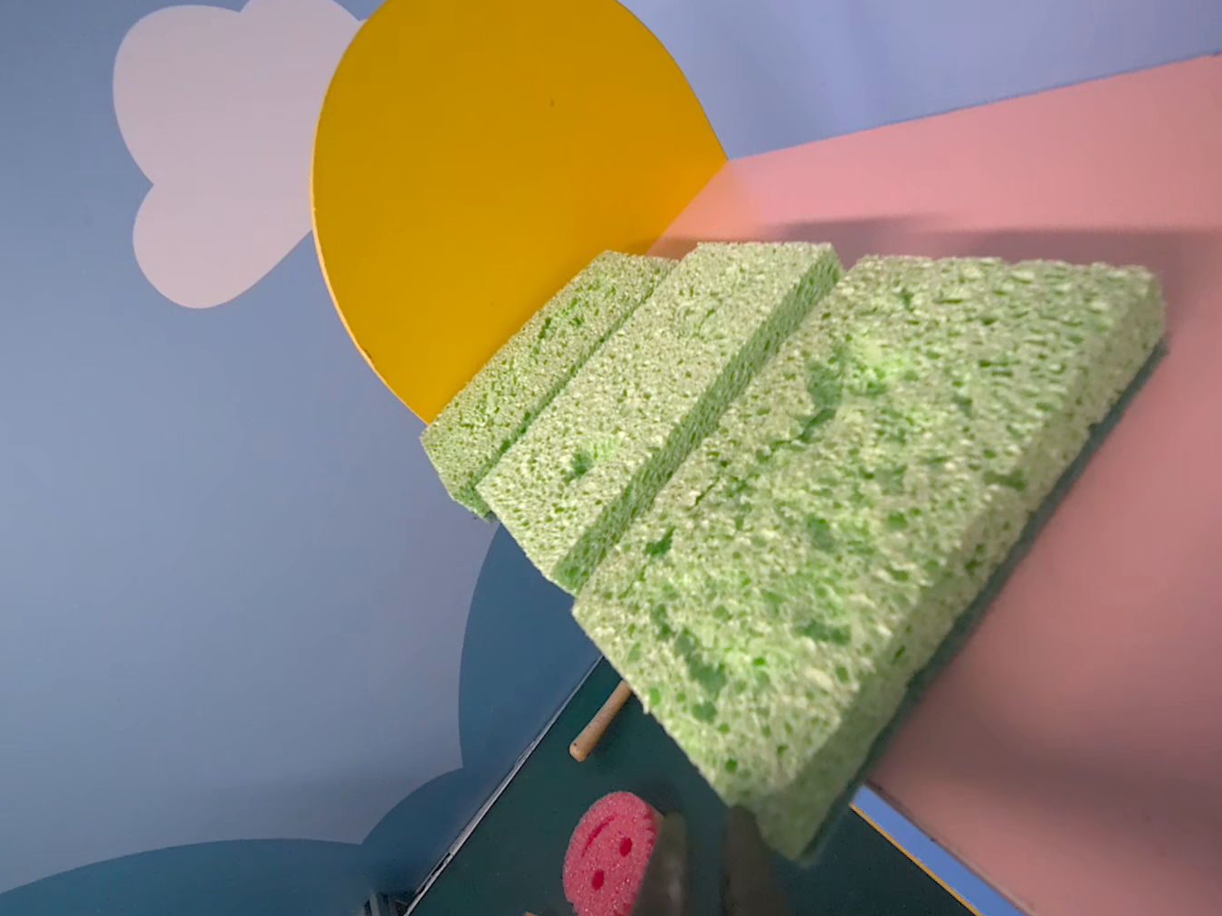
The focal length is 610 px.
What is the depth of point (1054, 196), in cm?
16.4
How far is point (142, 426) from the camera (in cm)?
51.7
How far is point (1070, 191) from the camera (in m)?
0.16
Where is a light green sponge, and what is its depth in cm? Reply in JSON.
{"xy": [770, 605], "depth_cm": 11.3}
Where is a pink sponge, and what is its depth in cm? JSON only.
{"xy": [613, 839], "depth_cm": 56.2}
